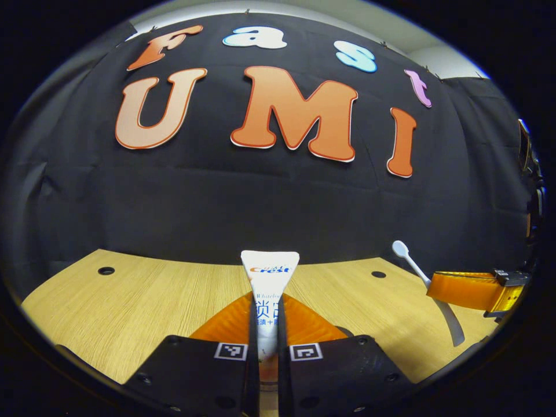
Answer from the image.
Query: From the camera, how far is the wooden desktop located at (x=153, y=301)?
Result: 291 millimetres, roughly.
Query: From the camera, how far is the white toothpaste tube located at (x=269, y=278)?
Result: 140 millimetres, roughly.
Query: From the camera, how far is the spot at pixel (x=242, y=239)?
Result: 531 millimetres, roughly.
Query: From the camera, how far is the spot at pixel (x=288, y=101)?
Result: 461 millimetres, roughly.
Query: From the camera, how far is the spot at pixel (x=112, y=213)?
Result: 429 millimetres, roughly.
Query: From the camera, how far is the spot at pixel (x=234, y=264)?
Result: 545 millimetres, roughly.
